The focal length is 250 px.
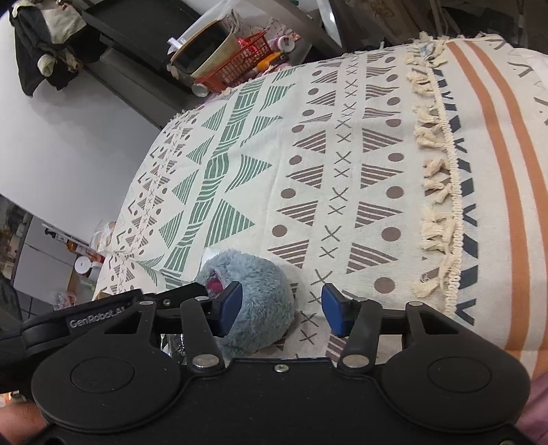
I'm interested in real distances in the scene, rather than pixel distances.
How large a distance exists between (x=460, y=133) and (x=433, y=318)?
224 mm

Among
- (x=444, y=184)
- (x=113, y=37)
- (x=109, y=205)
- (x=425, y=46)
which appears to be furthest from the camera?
(x=109, y=205)

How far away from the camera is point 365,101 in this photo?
29.1 cm

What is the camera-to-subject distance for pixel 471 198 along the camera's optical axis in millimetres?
178

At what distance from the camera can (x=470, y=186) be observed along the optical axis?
183mm

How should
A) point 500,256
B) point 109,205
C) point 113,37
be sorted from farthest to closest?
point 109,205, point 113,37, point 500,256

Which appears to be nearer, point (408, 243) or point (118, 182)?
point (408, 243)

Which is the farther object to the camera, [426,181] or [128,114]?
[128,114]

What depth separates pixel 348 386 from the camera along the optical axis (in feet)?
0.156

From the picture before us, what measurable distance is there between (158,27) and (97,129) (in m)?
0.968

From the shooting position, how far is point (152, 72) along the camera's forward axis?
0.645 metres

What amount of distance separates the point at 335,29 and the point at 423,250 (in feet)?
2.343

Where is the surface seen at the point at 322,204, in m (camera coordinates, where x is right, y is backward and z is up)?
(0.044, -0.270, 0.022)

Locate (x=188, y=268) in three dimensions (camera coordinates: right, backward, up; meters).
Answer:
(-0.126, -0.328, -0.058)

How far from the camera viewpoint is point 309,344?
0.209 metres

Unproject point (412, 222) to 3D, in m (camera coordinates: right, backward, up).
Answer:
(0.117, -0.208, 0.003)

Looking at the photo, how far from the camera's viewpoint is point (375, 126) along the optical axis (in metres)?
0.264

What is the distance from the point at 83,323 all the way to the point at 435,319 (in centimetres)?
15.7

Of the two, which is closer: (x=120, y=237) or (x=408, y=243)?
(x=408, y=243)

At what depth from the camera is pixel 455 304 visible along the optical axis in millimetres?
152

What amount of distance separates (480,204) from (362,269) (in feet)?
0.403

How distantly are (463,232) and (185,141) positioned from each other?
21.78 inches

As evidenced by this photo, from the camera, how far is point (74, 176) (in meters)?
1.113
